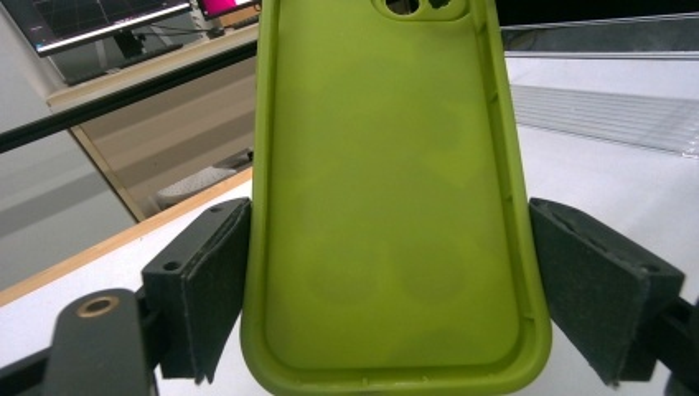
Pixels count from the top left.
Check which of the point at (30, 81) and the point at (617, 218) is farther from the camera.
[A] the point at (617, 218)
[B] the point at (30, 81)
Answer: [B]
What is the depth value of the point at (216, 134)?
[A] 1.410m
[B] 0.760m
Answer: [A]
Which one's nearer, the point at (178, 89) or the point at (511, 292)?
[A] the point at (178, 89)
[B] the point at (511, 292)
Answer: [B]
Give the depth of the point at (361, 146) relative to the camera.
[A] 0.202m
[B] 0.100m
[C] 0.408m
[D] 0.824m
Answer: [B]
